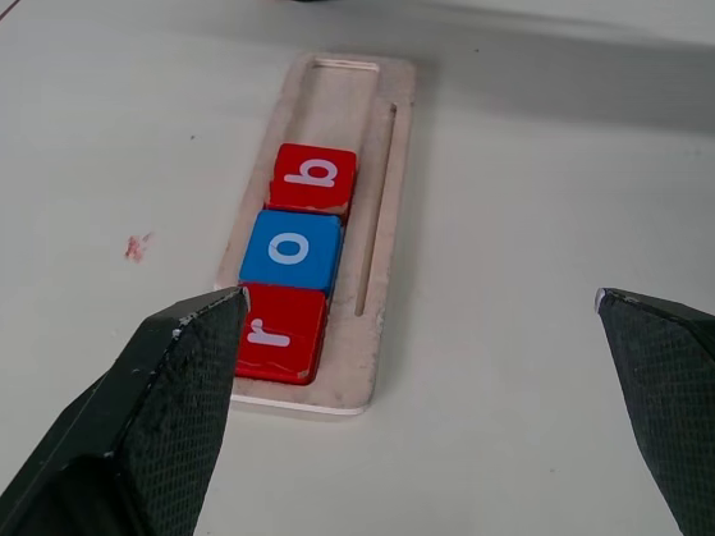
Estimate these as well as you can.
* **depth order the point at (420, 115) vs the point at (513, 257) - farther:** The point at (420, 115)
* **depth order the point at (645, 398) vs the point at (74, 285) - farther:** The point at (74, 285)
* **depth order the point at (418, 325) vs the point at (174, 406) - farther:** The point at (418, 325)
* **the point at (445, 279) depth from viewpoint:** 0.18 metres
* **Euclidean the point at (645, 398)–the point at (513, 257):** 0.11 metres
